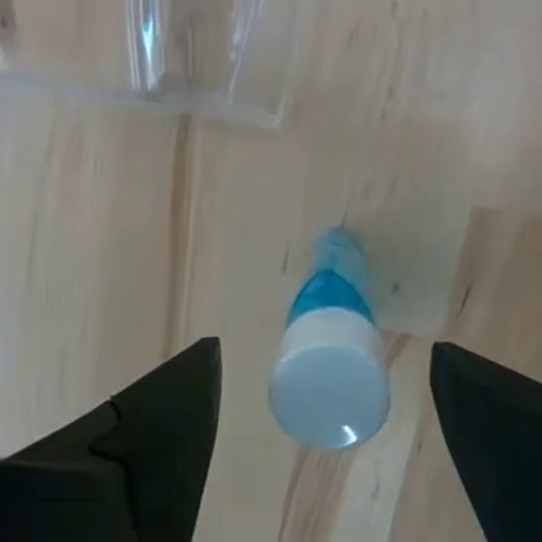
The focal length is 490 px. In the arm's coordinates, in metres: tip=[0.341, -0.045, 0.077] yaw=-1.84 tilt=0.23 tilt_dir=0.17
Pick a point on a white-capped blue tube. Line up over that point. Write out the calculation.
White-capped blue tube: at (327, 383)
Where the gripper would land: (327, 361)
Gap right in the picture: about 0.000 m
Gap up in the picture: about 0.000 m
Picture right, in the arm's axes = (cos(yaw), sin(yaw)) = (cos(-1.84), sin(-1.84)) = (-0.266, -0.964)
Picture up, in the arm's axes = (-sin(yaw), cos(yaw)) = (0.964, -0.266)
Move = gap right * picture right + gap up * picture up = 0.000 * (-0.266, -0.964) + 0.000 * (0.964, -0.266) = (0.000, 0.000) m
Goal = tip + move = (0.341, -0.045) + (0.000, 0.000) = (0.341, -0.045) m
Distance to move = sqrt(0.000^2 + 0.000^2) = 0.000 m
Lined up before the move (within 0.02 m)? 0.000 < 0.02, so yes
